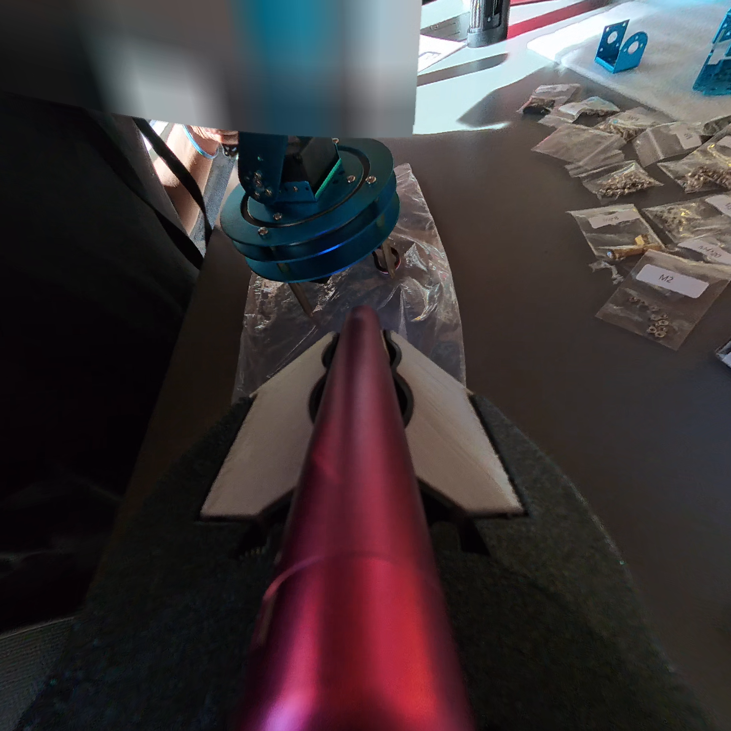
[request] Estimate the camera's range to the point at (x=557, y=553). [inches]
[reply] 2.2 inches.
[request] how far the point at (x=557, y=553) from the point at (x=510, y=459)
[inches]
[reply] 0.8 inches.
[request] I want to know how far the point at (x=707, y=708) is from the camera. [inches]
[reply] 4.0 inches.
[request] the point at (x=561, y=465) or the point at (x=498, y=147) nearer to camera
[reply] The point at (x=561, y=465).
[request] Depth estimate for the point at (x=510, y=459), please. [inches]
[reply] 2.9 inches.
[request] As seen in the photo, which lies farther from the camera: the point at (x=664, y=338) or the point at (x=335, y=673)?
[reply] The point at (x=664, y=338).
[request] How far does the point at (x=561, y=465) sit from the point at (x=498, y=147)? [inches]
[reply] 12.1 inches.
